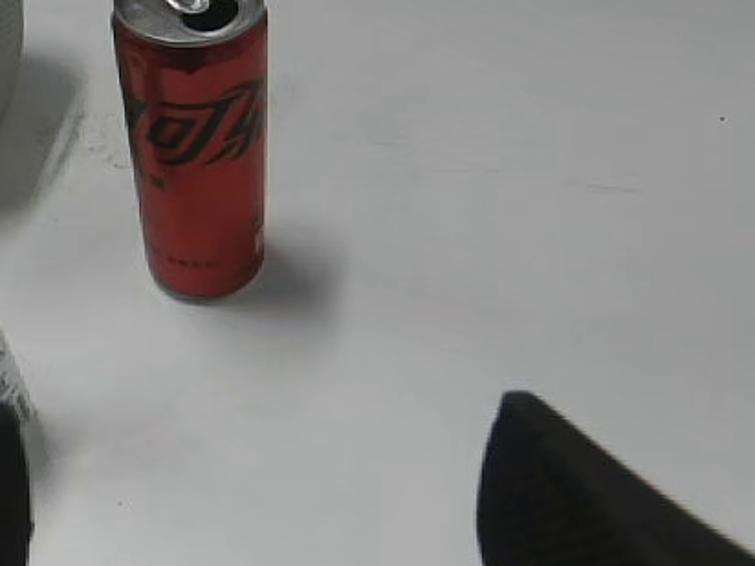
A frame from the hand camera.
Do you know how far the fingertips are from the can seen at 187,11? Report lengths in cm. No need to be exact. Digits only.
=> 22
